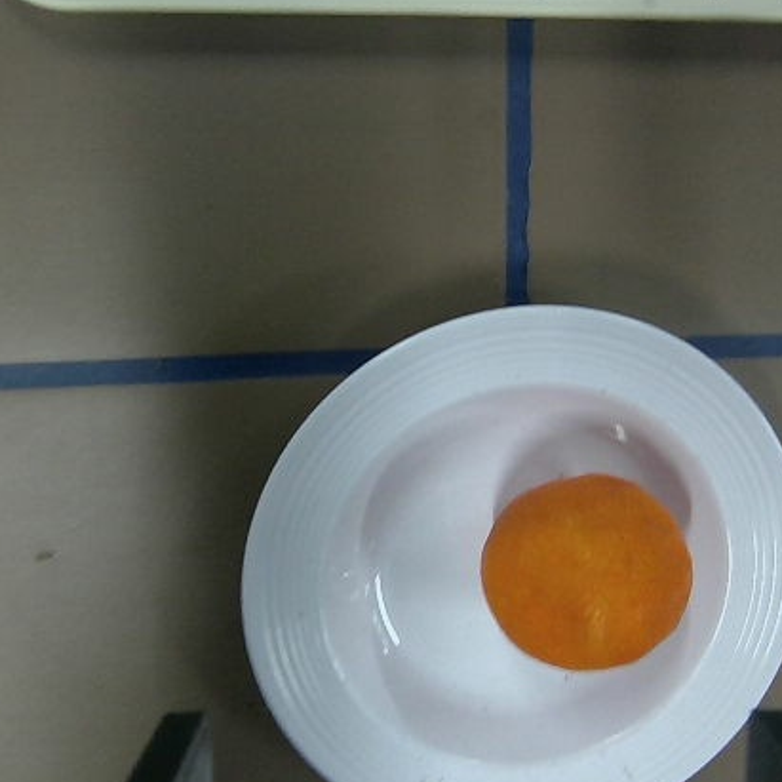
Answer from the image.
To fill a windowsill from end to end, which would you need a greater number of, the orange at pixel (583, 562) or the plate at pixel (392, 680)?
the orange

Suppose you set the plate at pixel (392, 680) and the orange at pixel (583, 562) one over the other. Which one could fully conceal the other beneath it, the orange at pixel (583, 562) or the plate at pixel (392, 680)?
the plate

